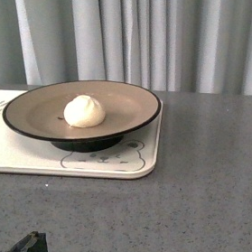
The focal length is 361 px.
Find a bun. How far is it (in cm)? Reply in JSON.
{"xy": [84, 111], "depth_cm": 50.1}
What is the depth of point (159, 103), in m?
0.529
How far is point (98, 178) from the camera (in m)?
0.445
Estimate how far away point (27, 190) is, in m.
0.420
